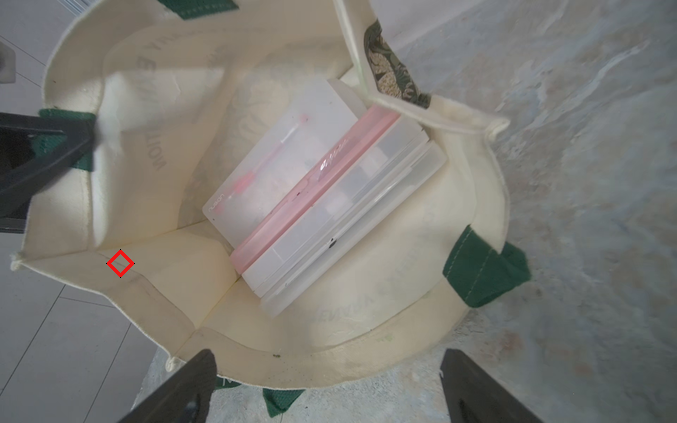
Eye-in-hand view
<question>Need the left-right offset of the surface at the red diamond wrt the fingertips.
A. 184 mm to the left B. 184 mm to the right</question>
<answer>A. 184 mm to the left</answer>
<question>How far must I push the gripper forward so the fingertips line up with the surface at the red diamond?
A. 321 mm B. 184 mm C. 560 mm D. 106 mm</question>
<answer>D. 106 mm</answer>
